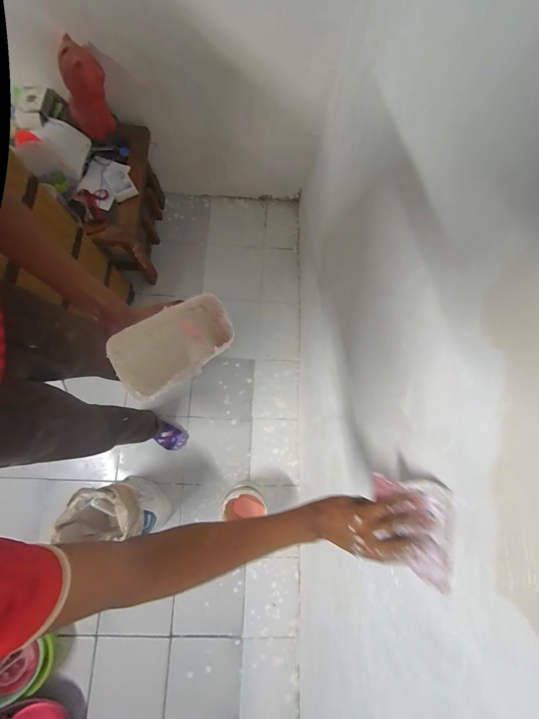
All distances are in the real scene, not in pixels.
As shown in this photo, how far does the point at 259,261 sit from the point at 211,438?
0.902 meters

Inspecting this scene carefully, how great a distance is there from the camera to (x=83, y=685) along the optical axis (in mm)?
1144

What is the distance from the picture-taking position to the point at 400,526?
1.290 feet

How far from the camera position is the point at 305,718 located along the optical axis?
117.1 centimetres

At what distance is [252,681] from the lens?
1.181 m

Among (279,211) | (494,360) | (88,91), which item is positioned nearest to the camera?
(494,360)

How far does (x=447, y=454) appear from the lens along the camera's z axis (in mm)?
379

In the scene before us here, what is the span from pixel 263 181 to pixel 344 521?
150.1cm

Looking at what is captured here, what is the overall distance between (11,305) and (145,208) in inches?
33.19

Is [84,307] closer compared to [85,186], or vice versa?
[84,307]

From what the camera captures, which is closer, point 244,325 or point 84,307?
point 84,307

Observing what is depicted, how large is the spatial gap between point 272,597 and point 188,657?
0.383 m

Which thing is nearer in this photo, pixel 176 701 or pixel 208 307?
pixel 208 307

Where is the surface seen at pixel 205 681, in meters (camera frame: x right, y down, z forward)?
(-0.248, 1.250, 1.173)

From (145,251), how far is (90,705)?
178.3cm

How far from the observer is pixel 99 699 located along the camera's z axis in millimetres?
1137

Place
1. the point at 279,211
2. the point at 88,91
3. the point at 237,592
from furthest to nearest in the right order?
the point at 279,211 → the point at 237,592 → the point at 88,91

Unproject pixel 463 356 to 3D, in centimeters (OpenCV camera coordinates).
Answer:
(23.2, -0.4, 36.1)

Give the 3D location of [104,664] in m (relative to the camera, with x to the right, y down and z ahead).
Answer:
(-0.637, 1.180, 1.165)

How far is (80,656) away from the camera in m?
1.164

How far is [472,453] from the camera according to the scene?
0.342 m

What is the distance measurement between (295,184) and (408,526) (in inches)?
57.07

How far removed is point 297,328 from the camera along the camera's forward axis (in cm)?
147.1
